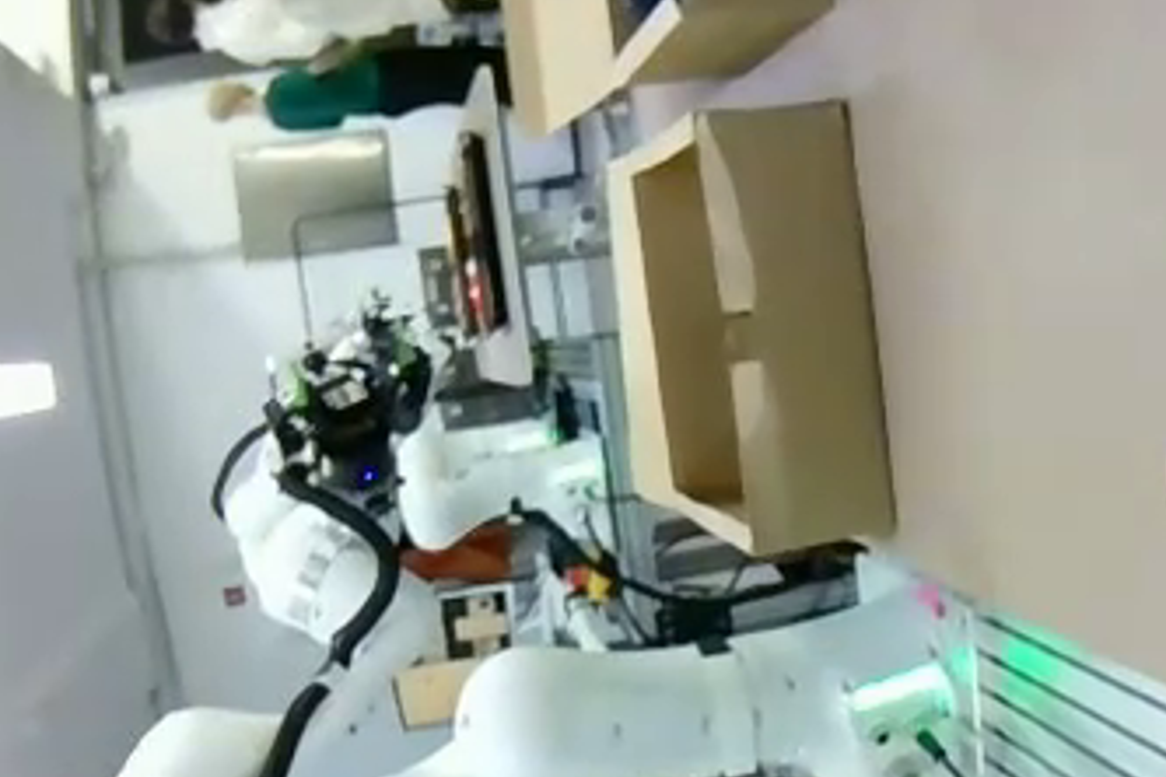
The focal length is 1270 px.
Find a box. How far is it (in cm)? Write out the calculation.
Position in the image: (737, 246)
Edges: (722, 115), (771, 553)
Size in pixels = √((771 − 722)² + (553 − 115)²) = 441 px
Physical size ≈ 23.7 cm
Distance = focal length × physical size / size in pixels = 1270 × 23.7 / 441 = 68.3 cm
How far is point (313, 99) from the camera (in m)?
4.370
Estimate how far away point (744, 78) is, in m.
0.833
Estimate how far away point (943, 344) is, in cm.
61.4
